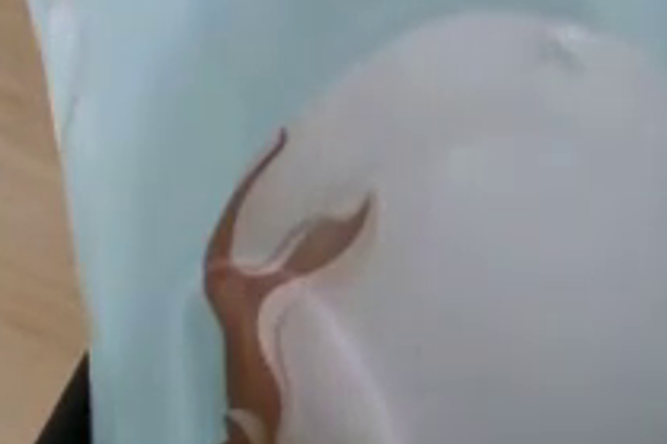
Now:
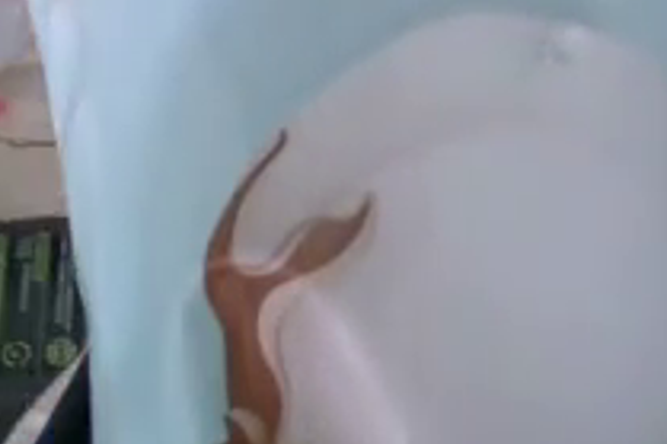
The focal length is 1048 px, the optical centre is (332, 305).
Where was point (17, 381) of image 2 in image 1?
out of view
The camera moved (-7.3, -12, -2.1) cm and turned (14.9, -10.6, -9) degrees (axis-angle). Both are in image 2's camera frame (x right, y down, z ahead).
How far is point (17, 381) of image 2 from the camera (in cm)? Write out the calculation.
Same point in image 1: out of view, so can't triangulate
Depth: about 27.7 cm
